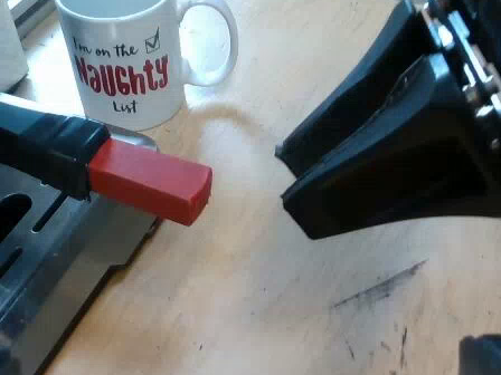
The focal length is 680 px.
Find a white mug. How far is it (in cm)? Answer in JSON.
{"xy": [136, 64], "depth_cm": 46.7}
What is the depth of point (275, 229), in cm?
44.5
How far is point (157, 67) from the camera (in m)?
0.478
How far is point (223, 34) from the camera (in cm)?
59.2
